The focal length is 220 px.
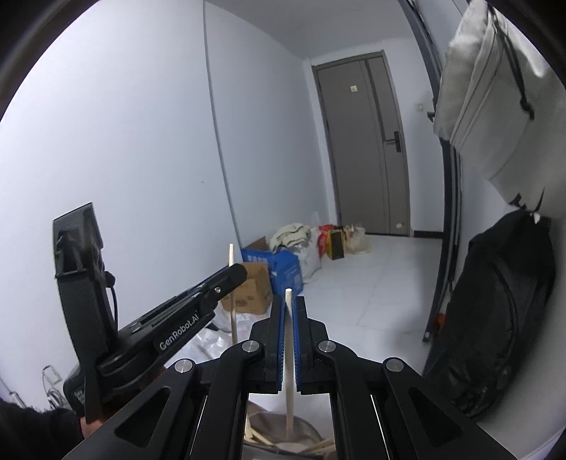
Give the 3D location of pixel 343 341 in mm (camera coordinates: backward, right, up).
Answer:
(-991, 275, -479)

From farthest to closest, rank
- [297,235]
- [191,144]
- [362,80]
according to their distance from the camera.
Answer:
[362,80]
[297,235]
[191,144]

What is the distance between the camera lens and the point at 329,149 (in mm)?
2214

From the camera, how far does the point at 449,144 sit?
0.51 m

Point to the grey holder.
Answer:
(283, 430)

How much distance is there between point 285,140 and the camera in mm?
1701

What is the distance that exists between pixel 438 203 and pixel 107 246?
2.55 metres

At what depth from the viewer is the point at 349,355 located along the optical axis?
72 mm

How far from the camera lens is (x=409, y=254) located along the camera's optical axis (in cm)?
171.3

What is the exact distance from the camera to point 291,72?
5.555 ft

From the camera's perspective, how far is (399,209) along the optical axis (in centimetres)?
206.4

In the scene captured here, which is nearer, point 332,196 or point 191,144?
point 191,144

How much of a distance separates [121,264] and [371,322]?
1.27m

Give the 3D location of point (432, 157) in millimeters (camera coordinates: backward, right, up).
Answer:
(-1638, 1389, 848)

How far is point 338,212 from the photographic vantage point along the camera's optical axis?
8.124 feet

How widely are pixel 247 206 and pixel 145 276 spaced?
789mm

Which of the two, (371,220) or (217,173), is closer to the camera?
(217,173)

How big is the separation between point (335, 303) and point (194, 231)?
93.1 cm
